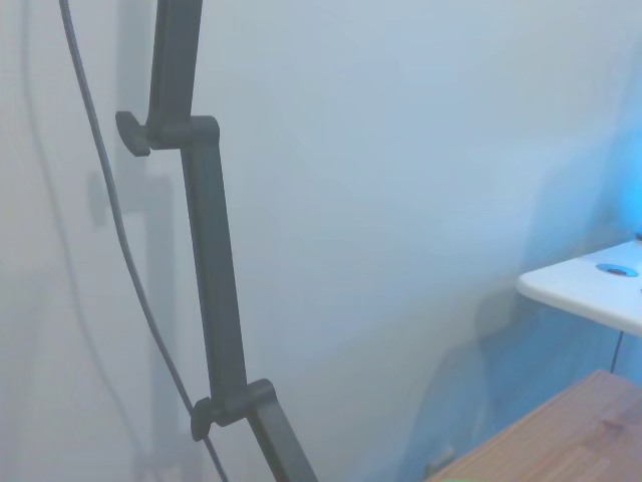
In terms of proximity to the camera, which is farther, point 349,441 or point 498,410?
point 498,410

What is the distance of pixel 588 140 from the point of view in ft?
4.016

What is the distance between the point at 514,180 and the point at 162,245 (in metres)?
0.678

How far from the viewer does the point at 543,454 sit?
0.538m

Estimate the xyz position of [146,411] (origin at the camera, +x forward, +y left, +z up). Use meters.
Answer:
(0.660, 0.183, -0.178)

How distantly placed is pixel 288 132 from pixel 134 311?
10.09 inches

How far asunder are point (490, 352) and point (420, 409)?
8.34 inches

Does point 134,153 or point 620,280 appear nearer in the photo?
point 134,153

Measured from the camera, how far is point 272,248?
726mm

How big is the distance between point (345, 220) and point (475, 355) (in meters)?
0.494

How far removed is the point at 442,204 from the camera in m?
0.943

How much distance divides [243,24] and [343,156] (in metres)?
0.213

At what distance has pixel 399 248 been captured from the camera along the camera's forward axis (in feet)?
2.941

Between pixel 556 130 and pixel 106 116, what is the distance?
849mm

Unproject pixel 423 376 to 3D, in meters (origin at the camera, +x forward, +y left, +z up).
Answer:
(1.040, -0.176, -0.222)

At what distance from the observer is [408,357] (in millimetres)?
994

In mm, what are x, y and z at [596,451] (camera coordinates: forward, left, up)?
(550, -244, -183)

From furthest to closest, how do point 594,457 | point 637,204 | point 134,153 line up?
point 637,204
point 594,457
point 134,153

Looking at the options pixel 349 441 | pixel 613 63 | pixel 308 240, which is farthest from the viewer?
pixel 613 63

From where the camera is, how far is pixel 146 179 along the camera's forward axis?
59.2 cm

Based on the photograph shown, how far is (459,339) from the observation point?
109.4 centimetres

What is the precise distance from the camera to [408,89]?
815 millimetres

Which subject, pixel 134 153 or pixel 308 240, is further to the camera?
pixel 308 240
